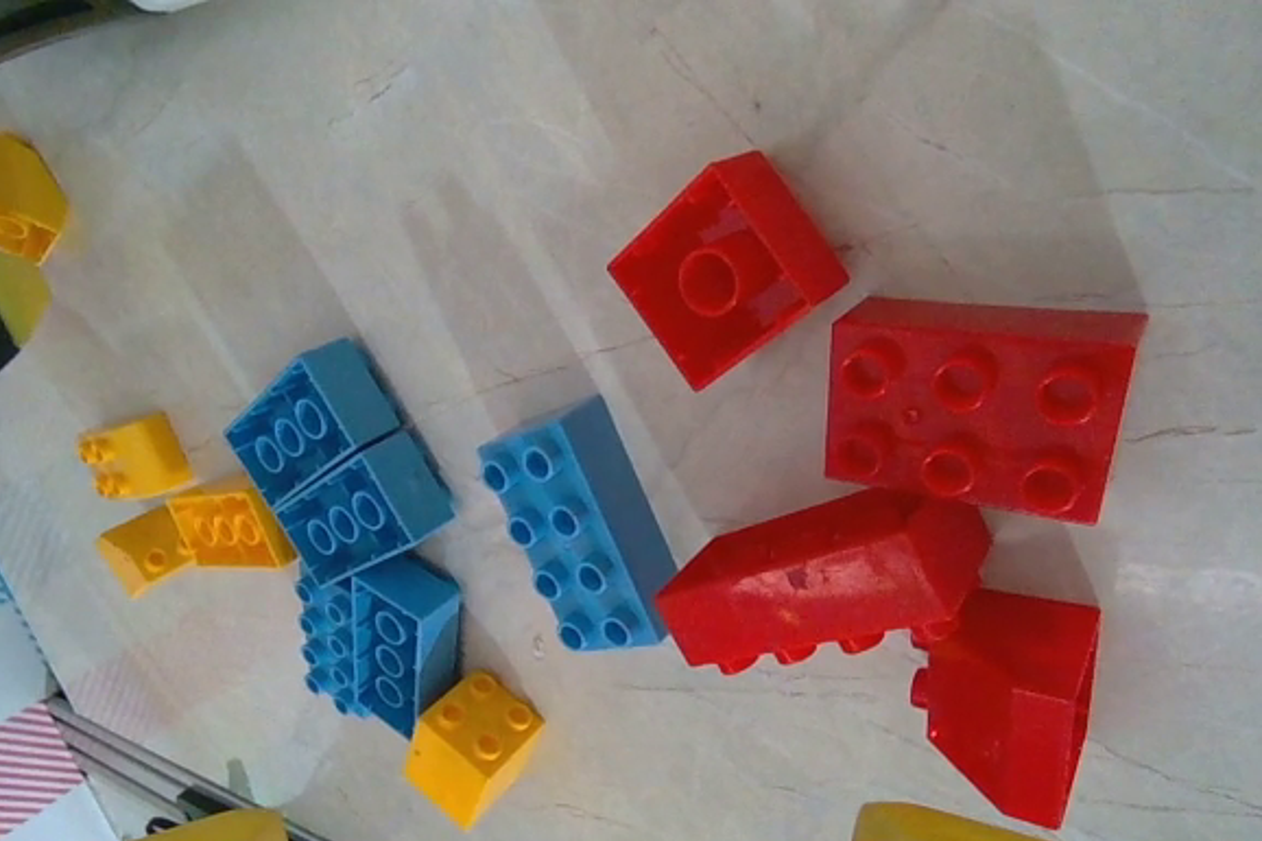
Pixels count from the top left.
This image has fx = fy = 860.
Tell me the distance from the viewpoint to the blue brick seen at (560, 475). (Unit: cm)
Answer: 21.3
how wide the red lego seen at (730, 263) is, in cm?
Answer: 3.6
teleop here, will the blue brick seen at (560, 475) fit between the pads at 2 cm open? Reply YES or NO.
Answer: NO
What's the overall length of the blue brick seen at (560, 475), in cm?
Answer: 6.2
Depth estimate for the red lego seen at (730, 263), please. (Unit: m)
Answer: 0.158
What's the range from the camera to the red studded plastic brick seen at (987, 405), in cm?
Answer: 14.4
